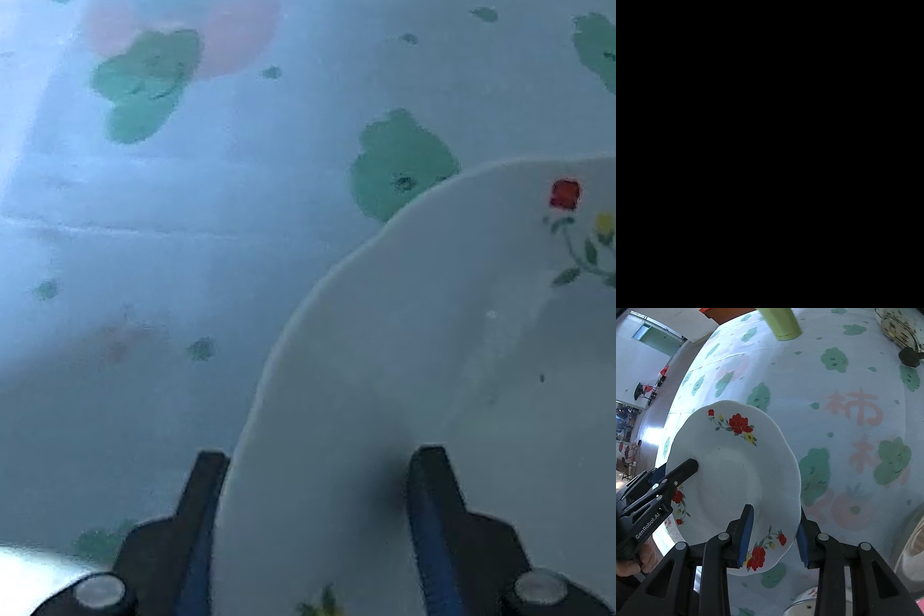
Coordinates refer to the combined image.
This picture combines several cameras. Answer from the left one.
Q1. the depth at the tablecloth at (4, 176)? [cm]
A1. 23.4 centimetres

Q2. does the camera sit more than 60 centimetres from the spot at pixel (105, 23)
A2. no

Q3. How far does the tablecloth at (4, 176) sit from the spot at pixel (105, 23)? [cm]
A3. 9.3 centimetres

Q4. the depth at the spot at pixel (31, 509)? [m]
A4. 0.184 metres

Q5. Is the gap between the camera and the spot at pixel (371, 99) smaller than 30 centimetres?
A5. yes

